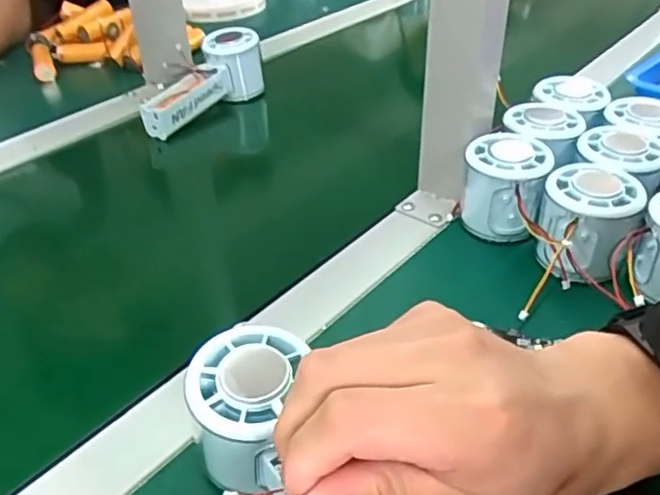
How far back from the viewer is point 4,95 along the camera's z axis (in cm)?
67.6

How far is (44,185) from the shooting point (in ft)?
2.678

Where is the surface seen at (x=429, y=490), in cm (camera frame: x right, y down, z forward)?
(3.3, 8.0, 20.4)

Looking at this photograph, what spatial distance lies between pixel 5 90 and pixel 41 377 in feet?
1.453

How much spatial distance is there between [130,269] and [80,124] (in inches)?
16.78

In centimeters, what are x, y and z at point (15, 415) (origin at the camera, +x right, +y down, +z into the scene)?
(-46.9, 25.1, 91.9)

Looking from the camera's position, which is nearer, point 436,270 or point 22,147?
point 436,270

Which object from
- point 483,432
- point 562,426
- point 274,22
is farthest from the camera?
point 274,22

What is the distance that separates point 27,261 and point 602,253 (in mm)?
752

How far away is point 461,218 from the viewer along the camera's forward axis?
17.49 inches

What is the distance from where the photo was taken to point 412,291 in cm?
39.8

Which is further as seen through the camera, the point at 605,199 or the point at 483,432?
the point at 605,199

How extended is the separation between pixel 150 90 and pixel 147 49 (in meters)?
0.040

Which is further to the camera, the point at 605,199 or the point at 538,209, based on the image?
the point at 538,209

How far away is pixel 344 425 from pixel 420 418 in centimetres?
2.3

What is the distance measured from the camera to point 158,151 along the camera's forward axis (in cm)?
57.7

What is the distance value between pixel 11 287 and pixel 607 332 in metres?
0.805

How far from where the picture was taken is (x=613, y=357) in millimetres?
253

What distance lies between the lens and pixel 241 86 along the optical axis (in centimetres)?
62.1

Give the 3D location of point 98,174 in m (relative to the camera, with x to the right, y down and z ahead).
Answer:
(-0.323, -0.102, 0.857)

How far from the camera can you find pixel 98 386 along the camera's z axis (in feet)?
3.150

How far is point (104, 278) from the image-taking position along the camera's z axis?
0.935 m

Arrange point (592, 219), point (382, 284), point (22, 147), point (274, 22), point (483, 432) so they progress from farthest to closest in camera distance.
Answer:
point (274, 22) → point (22, 147) → point (382, 284) → point (592, 219) → point (483, 432)
